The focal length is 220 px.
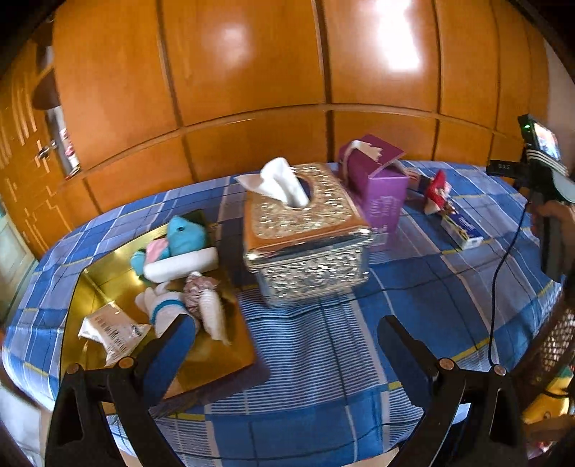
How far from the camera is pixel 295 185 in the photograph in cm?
21.1

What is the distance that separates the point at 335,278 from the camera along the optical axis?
215mm

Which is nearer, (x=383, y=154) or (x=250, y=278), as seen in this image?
(x=383, y=154)

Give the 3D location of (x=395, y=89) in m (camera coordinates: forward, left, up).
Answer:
(0.441, -0.310, 0.453)

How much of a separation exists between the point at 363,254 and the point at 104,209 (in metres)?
0.784

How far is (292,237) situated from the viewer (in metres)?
0.187

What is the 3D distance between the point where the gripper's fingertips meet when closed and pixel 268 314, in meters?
0.121

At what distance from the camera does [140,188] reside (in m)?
0.540

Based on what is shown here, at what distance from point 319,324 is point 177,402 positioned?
0.165m

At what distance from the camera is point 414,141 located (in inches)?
21.82

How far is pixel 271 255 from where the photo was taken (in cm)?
18.9

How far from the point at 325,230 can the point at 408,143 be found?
60.4cm

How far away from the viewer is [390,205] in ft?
0.817

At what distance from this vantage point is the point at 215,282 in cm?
23.6

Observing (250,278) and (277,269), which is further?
(250,278)

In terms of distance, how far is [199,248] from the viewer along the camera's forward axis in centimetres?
28.9

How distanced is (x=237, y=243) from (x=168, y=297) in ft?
0.488

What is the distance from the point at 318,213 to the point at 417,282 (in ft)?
0.553

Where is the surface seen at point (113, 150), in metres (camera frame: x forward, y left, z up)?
(0.438, 0.493, 0.286)

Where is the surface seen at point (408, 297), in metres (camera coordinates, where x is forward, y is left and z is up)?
(0.235, -0.148, -0.056)

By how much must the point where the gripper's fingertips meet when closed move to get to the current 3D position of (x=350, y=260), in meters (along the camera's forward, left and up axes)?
(0.073, -0.062, 0.026)

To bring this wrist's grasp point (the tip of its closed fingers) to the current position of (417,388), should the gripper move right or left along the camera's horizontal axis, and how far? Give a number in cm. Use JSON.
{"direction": "right", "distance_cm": 4.9}

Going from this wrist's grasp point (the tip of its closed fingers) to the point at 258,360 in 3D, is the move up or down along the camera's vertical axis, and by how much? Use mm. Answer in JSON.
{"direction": "down", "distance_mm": 52}

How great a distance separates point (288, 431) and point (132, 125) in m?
0.693

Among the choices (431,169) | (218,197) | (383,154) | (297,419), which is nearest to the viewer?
(297,419)

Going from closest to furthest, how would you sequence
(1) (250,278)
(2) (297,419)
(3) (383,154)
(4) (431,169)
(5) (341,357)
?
1. (2) (297,419)
2. (5) (341,357)
3. (3) (383,154)
4. (1) (250,278)
5. (4) (431,169)

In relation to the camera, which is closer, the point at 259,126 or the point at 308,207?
the point at 308,207
